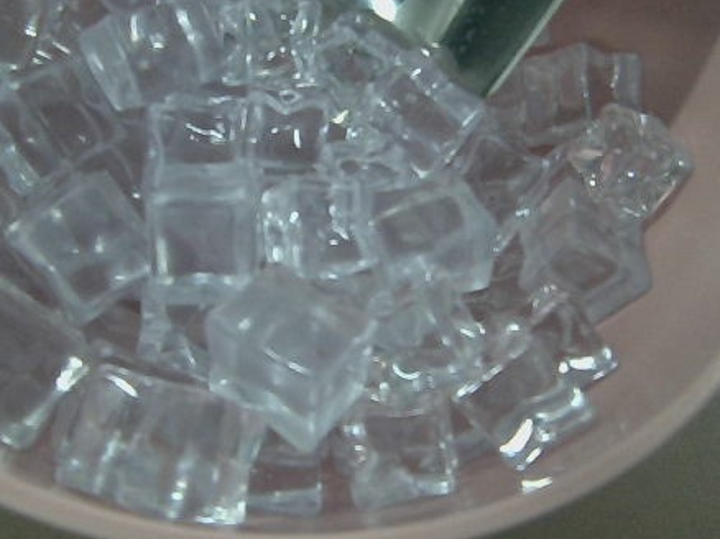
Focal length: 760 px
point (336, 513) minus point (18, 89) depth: -3 centimeters
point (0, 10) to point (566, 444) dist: 15 centimeters
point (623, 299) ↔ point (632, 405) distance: 3 centimeters
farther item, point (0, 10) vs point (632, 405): Point (0, 10)
